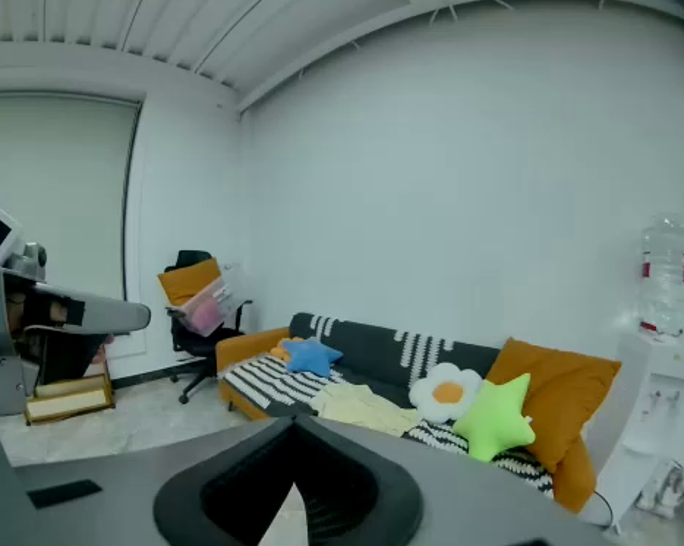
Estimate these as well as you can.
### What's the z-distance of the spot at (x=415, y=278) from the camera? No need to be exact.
122 centimeters.

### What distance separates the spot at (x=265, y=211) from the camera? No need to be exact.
188 centimeters.

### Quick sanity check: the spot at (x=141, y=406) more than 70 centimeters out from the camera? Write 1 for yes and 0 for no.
1

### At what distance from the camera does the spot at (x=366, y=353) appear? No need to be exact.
124 centimeters.

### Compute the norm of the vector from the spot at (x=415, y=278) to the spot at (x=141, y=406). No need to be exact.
197 centimeters.

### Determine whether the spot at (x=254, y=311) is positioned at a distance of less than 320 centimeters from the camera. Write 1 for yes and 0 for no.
1

